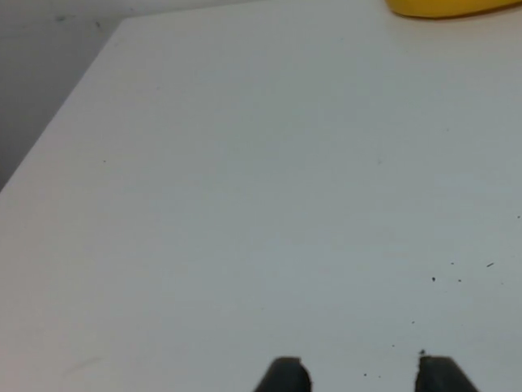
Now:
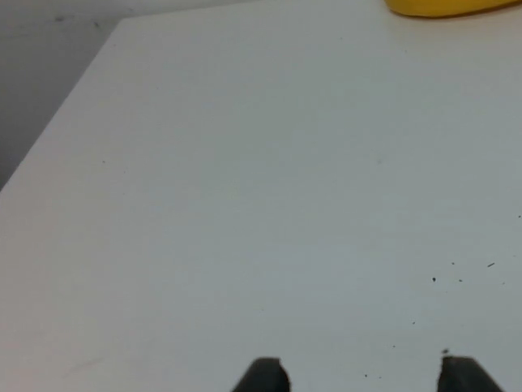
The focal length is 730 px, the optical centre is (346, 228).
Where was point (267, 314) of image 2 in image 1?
[267, 313]
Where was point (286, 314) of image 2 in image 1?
[286, 313]
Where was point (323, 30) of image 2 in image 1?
[323, 30]
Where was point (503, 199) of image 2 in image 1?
[503, 199]
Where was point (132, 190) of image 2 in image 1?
[133, 189]
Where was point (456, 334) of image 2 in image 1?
[456, 334]
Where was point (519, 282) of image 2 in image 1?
[519, 283]
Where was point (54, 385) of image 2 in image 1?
[55, 383]
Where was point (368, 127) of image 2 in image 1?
[368, 128]
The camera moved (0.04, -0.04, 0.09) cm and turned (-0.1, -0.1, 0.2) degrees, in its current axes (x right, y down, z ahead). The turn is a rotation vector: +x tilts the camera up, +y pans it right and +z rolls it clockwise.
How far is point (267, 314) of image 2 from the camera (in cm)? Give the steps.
Same point in image 1: (267, 313)
Lens distortion: small
Corrected for the turn = (267, 313) rotated by (0.1, 0.1, -0.2) degrees = (269, 312)
Shift in x = 269 - 267 = 2 px, too small to triangulate
Depth by eye ≈ 31.7 cm
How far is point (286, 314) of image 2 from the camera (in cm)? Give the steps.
Same point in image 1: (286, 313)
Lens distortion: small
Corrected for the turn = (286, 313) rotated by (0.1, 0.1, -0.2) degrees = (288, 312)
Shift in x = 288 - 286 = 2 px, too small to triangulate
Depth by eye ≈ 31.5 cm
